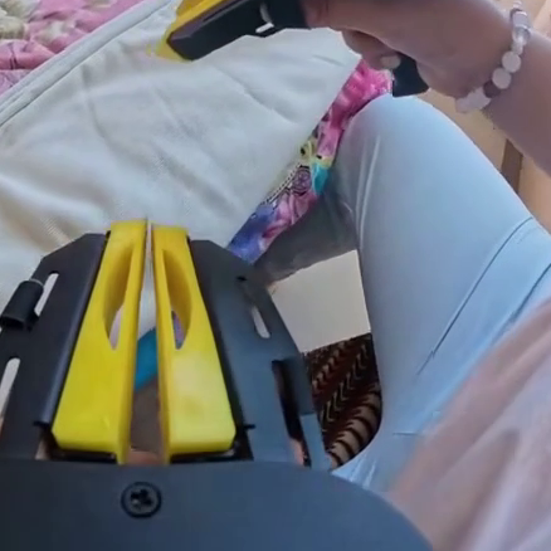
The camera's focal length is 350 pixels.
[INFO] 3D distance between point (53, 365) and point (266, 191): 33.7 centimetres
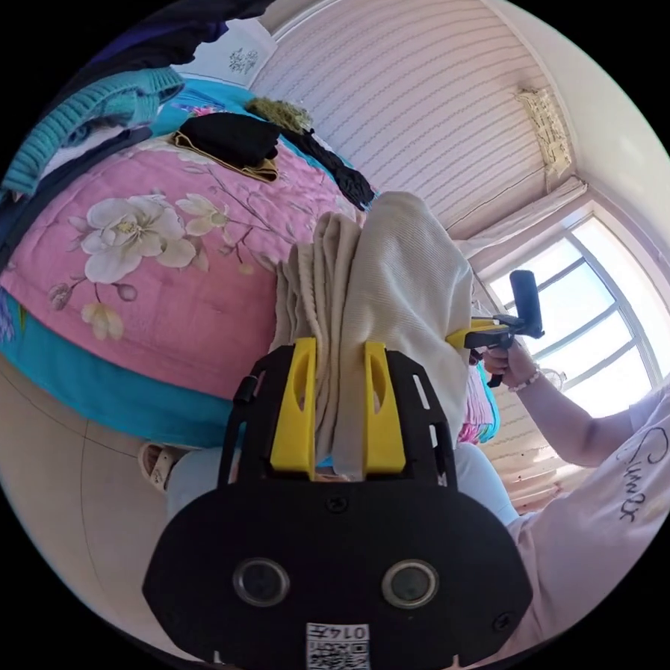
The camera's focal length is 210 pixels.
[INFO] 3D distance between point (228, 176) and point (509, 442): 254.8 centimetres
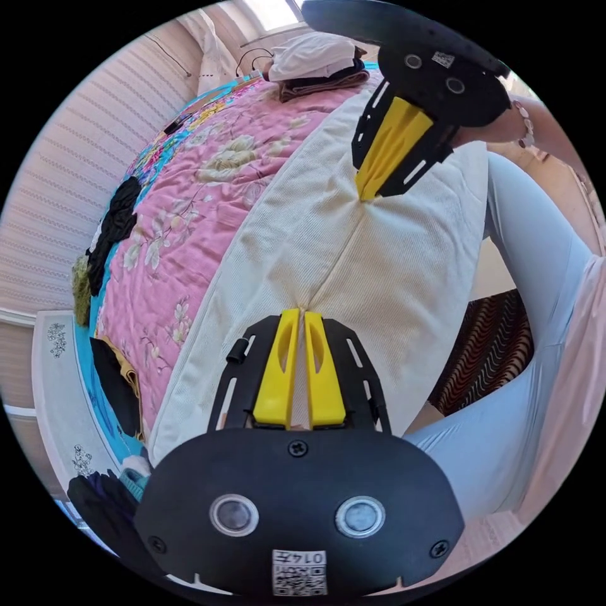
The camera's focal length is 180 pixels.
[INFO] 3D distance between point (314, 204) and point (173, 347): 34.7 centimetres
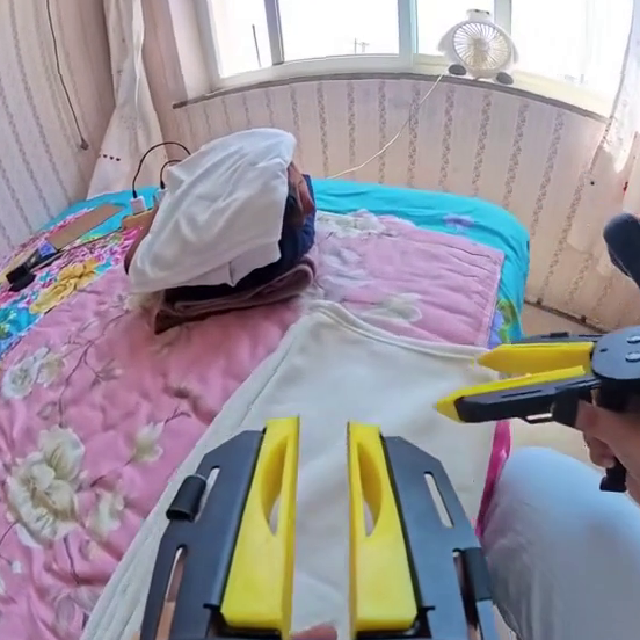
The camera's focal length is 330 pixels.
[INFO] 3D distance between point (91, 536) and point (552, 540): 53.5 centimetres
